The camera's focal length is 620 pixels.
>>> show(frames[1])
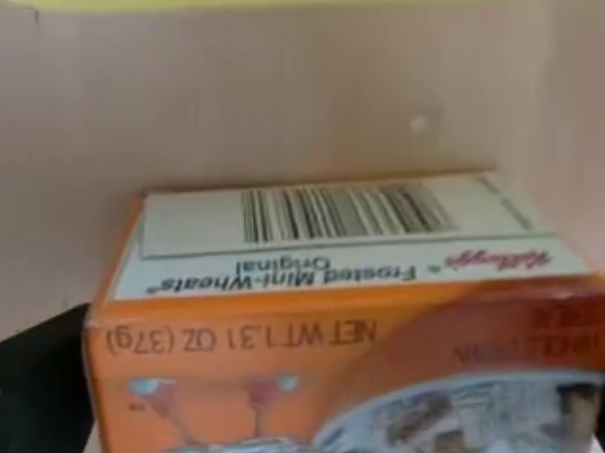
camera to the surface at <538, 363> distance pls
around 8.7 cm
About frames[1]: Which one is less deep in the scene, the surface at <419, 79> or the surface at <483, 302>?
the surface at <483, 302>
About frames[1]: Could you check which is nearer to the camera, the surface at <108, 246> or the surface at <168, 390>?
the surface at <168, 390>
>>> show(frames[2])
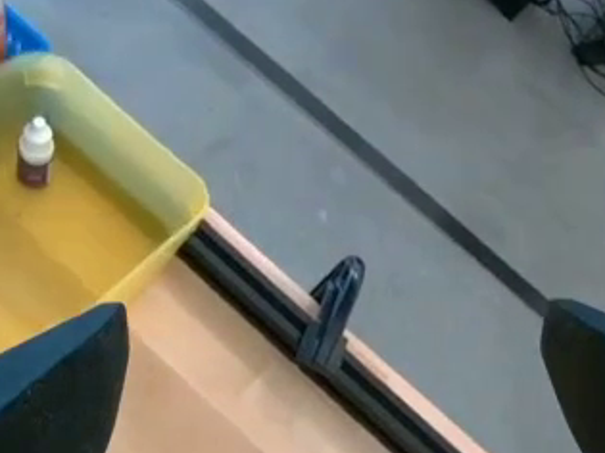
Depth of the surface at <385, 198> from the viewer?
around 165.4 cm
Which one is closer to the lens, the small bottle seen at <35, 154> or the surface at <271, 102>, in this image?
the small bottle seen at <35, 154>
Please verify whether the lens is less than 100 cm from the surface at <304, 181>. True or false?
false
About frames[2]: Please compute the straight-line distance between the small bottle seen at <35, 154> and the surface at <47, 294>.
around 7.4 cm
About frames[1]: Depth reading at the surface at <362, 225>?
around 10.0 cm
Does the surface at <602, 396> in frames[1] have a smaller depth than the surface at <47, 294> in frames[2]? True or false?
true
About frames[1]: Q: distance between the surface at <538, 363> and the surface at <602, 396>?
around 1.3 cm
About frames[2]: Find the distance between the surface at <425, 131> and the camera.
around 186.5 cm
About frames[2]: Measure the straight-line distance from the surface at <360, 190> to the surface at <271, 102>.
around 33.9 cm
